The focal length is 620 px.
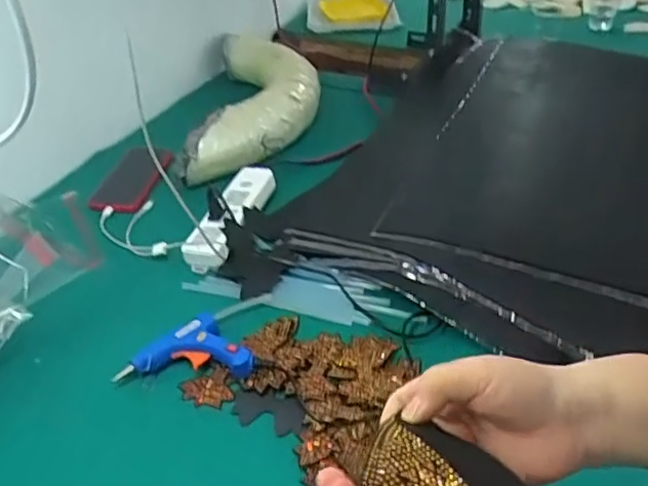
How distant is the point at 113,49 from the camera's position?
1.257 meters

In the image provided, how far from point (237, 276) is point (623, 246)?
97.6 cm

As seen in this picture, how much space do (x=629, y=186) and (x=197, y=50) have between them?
0.888m

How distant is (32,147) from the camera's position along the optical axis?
1446 millimetres

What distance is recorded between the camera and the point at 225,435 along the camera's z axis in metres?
0.614

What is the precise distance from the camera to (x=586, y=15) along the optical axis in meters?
1.210

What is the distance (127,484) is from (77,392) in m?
0.110

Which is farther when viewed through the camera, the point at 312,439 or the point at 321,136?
the point at 321,136

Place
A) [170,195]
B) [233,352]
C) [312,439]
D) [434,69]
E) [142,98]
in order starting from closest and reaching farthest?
[312,439] < [233,352] < [170,195] < [434,69] < [142,98]

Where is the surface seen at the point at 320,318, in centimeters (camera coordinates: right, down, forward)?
(-0.4, 8.7, 71.5)

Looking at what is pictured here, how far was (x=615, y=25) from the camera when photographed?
1228mm

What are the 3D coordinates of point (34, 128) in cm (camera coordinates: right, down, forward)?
(-65.9, -26.0, 141.3)

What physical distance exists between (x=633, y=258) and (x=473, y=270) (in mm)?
891

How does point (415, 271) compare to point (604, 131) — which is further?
point (604, 131)

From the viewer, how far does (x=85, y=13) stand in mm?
1208

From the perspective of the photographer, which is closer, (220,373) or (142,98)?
(220,373)

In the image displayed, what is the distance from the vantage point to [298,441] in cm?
58.1

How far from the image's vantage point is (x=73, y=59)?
129.4cm

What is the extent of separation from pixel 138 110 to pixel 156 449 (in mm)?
896

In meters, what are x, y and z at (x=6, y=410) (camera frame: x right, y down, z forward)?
(-0.340, 0.180, 0.666)

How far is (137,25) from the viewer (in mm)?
1192

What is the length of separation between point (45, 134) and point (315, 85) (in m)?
0.727

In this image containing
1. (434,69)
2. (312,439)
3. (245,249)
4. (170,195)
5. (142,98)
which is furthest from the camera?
(142,98)
